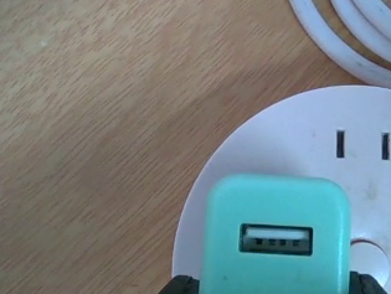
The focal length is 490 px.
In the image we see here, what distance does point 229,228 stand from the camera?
84 millimetres

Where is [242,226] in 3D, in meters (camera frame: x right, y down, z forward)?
(0.008, 0.014, 0.084)

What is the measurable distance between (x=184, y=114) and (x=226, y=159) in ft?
0.12

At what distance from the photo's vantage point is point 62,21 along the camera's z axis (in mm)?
169

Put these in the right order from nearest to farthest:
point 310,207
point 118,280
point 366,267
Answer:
point 310,207 → point 366,267 → point 118,280

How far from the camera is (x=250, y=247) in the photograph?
0.276 ft

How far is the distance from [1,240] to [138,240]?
0.04 meters

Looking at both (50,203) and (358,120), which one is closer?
(358,120)

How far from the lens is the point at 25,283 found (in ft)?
0.52

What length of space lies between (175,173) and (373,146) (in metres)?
0.06

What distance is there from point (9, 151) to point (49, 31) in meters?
0.04

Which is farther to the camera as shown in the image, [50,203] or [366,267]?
[50,203]

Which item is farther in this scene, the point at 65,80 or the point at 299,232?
the point at 65,80

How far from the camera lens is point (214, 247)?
0.08 meters

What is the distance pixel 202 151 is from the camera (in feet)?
0.53

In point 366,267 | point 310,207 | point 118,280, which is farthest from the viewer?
point 118,280

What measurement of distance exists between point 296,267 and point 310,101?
2.44 inches

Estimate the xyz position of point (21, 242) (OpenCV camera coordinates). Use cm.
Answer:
(-5.3, 2.9, 16.0)

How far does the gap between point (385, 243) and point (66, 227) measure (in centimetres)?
9.6

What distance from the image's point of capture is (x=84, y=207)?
160mm

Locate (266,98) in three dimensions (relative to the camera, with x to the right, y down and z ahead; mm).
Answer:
(24, -16, 161)

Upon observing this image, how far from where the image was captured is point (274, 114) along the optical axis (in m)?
0.13

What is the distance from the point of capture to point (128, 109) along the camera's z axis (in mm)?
163
